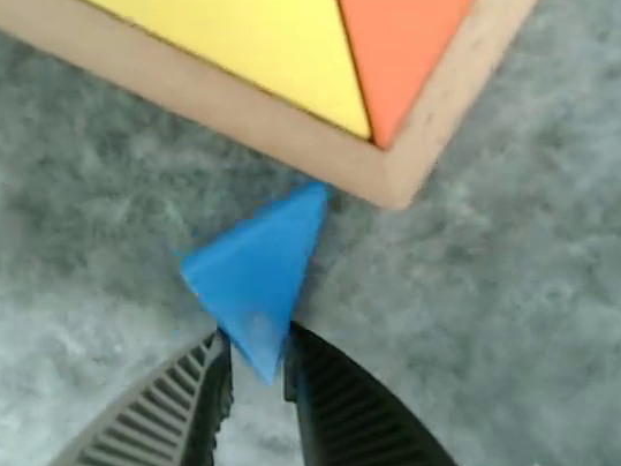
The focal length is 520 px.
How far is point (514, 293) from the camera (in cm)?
11.9
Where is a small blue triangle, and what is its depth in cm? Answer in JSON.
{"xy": [256, 275], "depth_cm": 10.7}
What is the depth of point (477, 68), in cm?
9.0
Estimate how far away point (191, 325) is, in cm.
12.4
